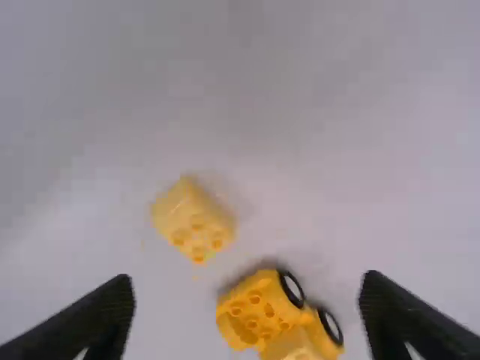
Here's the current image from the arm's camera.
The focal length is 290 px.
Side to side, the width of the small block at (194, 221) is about 49 mm.
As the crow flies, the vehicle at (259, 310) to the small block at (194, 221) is 75 mm.
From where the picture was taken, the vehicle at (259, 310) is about 189 mm away.
